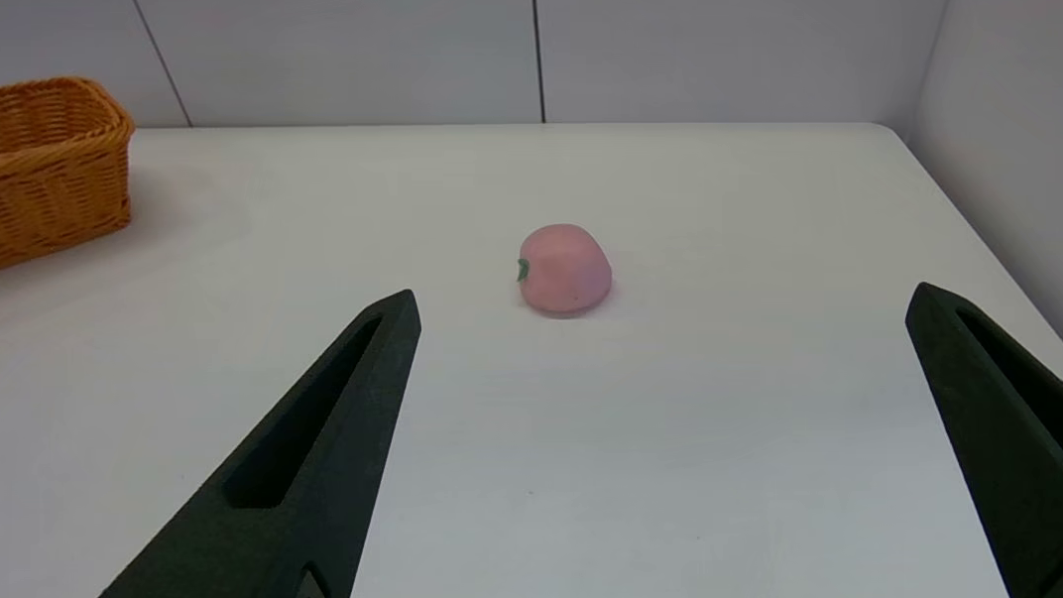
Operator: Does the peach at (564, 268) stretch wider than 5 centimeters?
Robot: Yes.
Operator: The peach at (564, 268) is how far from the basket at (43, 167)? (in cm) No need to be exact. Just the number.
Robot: 41
